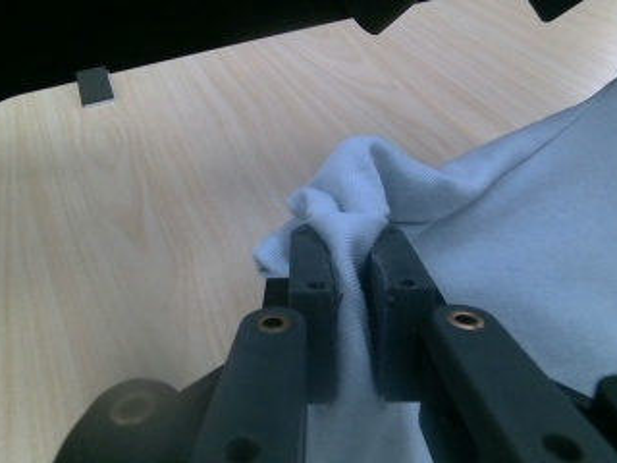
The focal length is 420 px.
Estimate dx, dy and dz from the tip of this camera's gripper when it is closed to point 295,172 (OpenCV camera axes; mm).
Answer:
(-15, -38, 114)

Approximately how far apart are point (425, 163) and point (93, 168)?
18.3cm

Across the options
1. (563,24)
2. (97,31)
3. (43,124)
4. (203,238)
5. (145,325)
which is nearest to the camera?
(145,325)

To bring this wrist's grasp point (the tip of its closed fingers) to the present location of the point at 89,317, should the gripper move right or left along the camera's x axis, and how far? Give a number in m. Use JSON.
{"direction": "left", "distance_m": 0.097}

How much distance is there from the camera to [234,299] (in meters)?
0.173

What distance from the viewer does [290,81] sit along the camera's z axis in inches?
11.43

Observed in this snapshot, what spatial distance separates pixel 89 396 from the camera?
0.148 meters

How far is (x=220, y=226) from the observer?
0.658ft

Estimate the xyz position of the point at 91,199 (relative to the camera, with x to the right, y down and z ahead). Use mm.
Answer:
(-112, -16, 215)

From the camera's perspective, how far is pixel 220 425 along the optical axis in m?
0.049

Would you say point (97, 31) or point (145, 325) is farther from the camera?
point (97, 31)

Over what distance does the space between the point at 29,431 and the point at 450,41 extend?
35.4 cm

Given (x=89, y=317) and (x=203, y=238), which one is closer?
(x=89, y=317)

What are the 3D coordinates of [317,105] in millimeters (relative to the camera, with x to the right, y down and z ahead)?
(6, -81, 270)

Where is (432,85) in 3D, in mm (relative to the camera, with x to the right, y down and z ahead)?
(84, -99, 284)

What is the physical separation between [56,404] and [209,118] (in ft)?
0.581

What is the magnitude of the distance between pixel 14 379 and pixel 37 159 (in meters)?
0.137

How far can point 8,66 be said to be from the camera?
1.086m

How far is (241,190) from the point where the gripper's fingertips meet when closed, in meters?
0.117

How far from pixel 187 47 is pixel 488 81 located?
44.63 inches

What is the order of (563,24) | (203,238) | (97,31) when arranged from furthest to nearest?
1. (97,31)
2. (563,24)
3. (203,238)

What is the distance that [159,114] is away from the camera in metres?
0.266

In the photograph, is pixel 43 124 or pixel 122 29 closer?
pixel 43 124

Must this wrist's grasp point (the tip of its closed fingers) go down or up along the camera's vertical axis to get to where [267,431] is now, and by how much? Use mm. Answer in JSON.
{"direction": "down", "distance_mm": 17}

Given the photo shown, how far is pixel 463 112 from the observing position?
26.1 cm

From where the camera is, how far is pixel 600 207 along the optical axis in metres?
0.109
